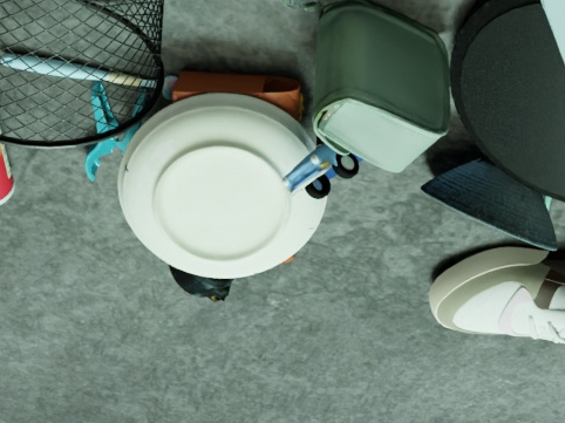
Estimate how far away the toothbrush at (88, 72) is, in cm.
94.7
